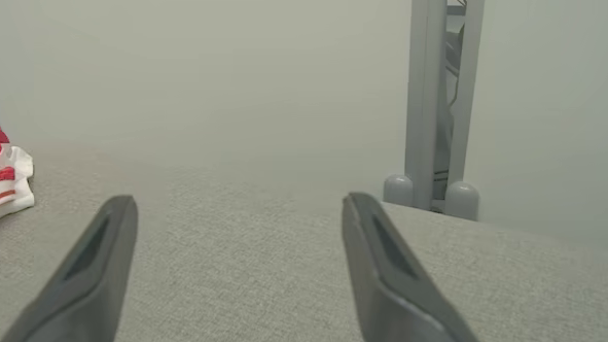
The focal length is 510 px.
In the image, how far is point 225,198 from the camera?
402 millimetres

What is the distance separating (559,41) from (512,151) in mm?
133

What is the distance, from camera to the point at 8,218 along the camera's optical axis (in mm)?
372

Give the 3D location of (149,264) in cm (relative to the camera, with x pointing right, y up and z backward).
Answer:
(-9.6, -5.9, -31.5)

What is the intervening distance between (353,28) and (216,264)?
1.284ft

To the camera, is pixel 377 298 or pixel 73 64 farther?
pixel 73 64

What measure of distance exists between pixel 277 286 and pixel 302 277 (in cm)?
1.8

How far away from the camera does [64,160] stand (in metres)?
0.483

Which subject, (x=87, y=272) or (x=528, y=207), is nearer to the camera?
(x=87, y=272)

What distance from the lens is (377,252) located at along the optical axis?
0.311 feet

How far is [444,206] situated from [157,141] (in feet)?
1.528

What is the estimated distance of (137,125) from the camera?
854mm

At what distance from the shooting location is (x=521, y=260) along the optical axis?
0.331 m

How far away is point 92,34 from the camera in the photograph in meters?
0.798

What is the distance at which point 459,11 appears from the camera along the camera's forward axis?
0.568 m

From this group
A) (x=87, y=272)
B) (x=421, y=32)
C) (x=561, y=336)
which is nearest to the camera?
(x=87, y=272)

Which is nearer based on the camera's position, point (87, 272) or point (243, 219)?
point (87, 272)

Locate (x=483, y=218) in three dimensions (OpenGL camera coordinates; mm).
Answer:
(217, -57, -672)

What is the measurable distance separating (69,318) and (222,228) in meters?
0.288

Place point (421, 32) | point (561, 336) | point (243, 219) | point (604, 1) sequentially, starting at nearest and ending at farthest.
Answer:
point (561, 336) < point (243, 219) < point (604, 1) < point (421, 32)

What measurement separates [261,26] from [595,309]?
1.643ft

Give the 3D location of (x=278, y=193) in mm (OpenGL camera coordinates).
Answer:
(-21, -18, -417)

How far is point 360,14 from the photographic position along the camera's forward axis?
1.977ft
